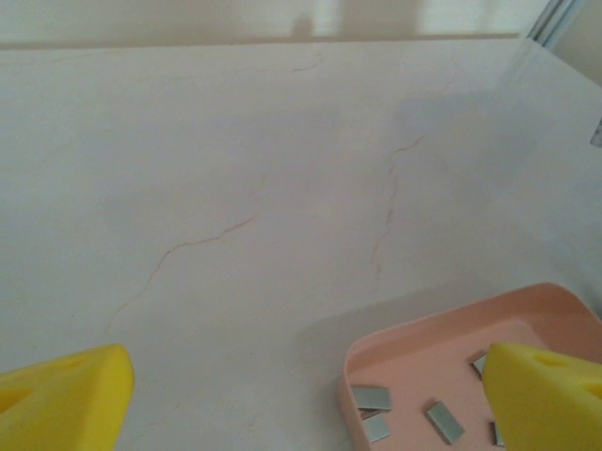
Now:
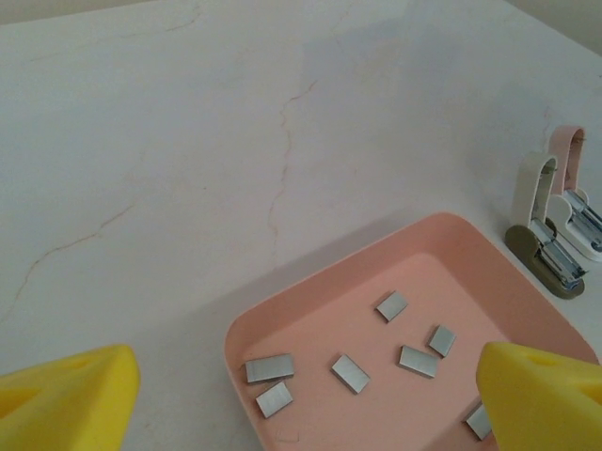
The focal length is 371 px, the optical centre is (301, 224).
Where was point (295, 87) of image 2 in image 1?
[402, 140]
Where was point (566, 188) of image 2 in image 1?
out of view
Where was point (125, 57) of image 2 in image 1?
[255, 88]
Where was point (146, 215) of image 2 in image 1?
[264, 230]
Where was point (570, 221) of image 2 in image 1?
out of view
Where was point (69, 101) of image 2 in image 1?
[205, 117]
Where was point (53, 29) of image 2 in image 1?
[197, 55]
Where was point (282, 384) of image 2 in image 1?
[380, 416]
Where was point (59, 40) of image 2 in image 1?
[202, 65]
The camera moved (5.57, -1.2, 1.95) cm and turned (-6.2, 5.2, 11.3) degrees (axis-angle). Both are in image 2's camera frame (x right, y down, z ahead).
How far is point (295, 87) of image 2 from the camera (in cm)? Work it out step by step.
Match in image 1: (402, 140)
Lens distortion: small
Corrected for the turn = (402, 140) rotated by (6.2, -5.2, -11.3) degrees = (347, 83)
Disparity in x = 347 - 295 = 52 px
Pixels from centre = 347 - 301 = 46 px
Depth = (focal length · move right - pixels from centre · move ahead) / disparity = (371 · 5.57 - 46 · 1.95) / 52 = (2066.47 - 89.7) / 52 = 1976.77 / 52 = 38.0 cm
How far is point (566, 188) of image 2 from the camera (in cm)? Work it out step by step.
Match in image 1: out of view, so can't triangulate
Depth by eye ≈ 30.1 cm
